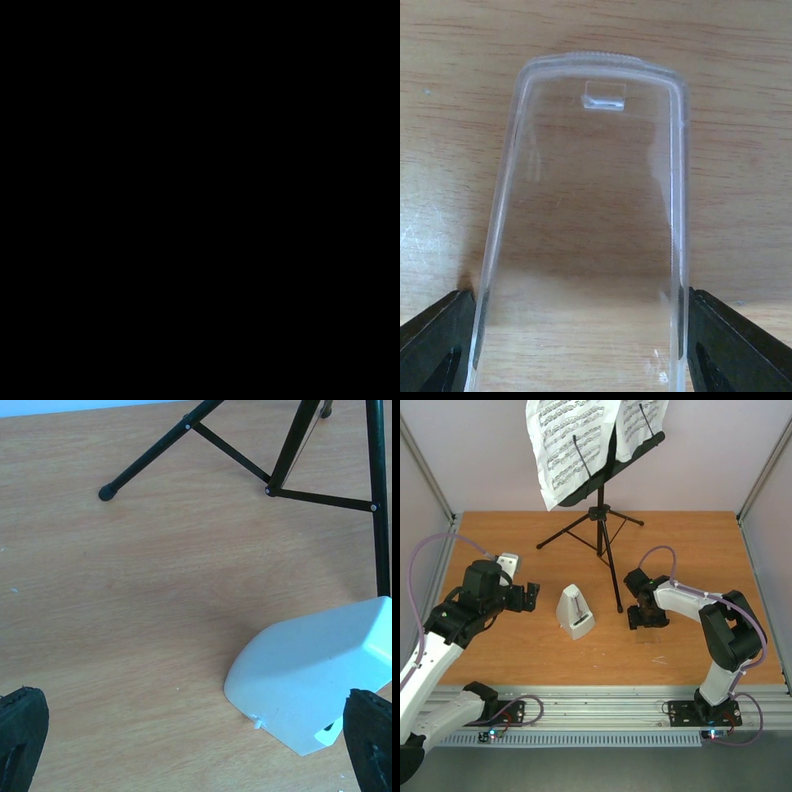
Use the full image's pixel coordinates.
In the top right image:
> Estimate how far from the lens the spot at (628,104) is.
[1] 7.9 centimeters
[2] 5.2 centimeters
1
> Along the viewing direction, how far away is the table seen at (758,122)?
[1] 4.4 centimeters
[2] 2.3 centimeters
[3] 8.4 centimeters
3
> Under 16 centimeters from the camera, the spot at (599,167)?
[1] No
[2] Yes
2
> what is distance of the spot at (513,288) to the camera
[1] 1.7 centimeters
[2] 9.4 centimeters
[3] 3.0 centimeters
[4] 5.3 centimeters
2
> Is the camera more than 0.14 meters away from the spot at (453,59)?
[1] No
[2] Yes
1
